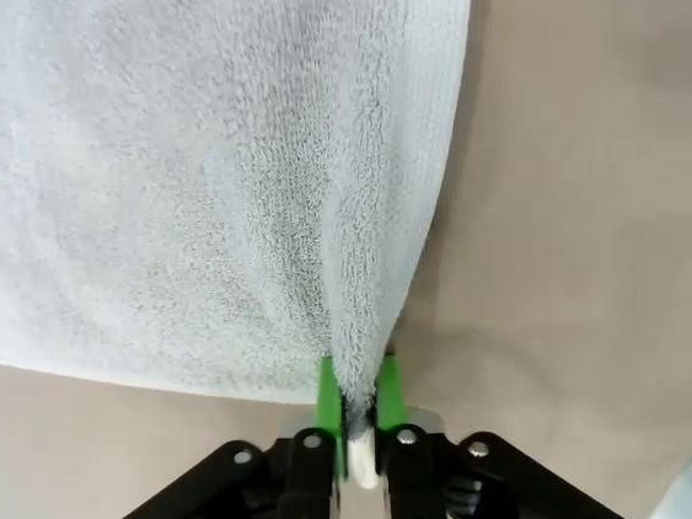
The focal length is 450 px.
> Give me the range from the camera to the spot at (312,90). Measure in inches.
Close to 4.8in.
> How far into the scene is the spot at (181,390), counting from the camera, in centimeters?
16.9cm, roughly.
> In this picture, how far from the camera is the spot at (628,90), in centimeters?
Depth: 10.9cm.
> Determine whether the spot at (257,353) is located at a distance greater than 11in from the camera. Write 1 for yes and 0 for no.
0
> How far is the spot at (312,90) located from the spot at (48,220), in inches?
It comes to 4.6in.
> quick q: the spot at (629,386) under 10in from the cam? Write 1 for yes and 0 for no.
1
